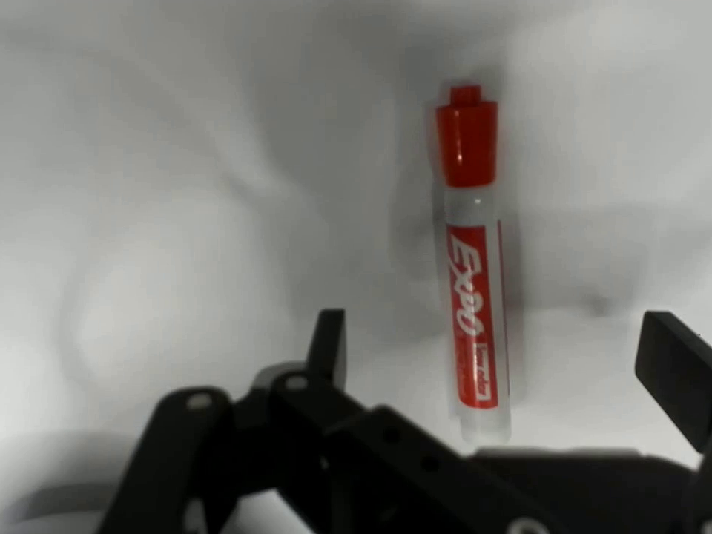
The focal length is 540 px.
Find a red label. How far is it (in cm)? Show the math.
Position in the image: (475, 347)
Endpoints: (453, 318), (491, 315)
Size in pixels = sqrt((491 - 453)**2 + (318 - 315)**2) = 38 px
Physical size ~ 1.3 cm
Distance from the camera = focal length * physical size / size in pixels = 540 * 1.3 / 38 = 18.5 cm
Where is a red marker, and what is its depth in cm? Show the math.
Position in the image: (468, 116)
Endpoints: (449, 266), (502, 263)
Size in pixels = sqrt((502 - 449)**2 + (266 - 263)**2) = 53 px
Physical size ~ 1.7 cm
Distance from the camera = focal length * physical size / size in pixels = 540 * 1.7 / 53 = 17.3 cm
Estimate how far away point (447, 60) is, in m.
0.163
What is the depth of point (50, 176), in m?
0.178
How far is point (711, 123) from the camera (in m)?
0.168
